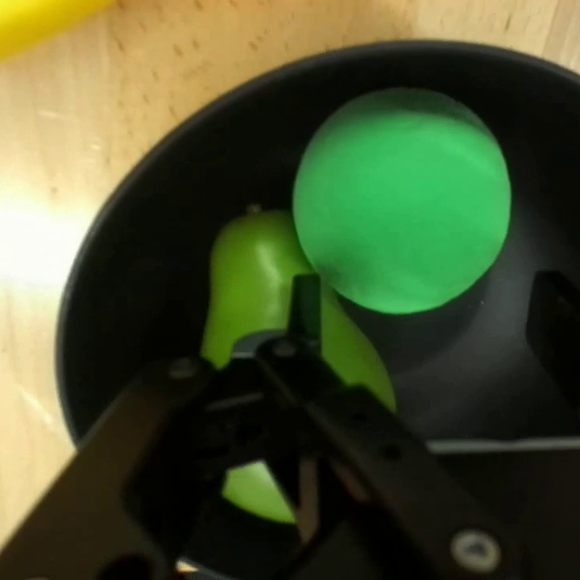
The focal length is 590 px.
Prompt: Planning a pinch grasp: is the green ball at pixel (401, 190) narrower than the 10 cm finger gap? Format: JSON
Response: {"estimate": true}

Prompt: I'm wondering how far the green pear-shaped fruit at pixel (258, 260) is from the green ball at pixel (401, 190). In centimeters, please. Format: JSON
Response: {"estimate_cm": 4.7}

